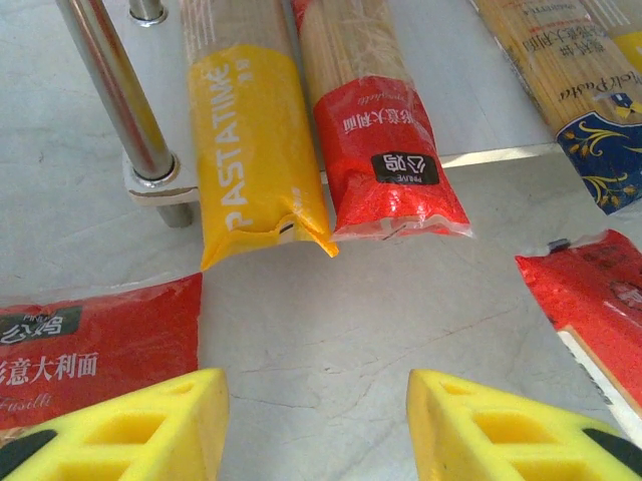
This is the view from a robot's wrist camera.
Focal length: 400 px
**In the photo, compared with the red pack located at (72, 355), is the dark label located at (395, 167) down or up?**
up

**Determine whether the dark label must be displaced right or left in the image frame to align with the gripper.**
left

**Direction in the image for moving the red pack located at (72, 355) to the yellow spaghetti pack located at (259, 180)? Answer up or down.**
up

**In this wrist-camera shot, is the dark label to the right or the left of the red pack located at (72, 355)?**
right

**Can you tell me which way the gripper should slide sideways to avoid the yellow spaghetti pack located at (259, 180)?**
right

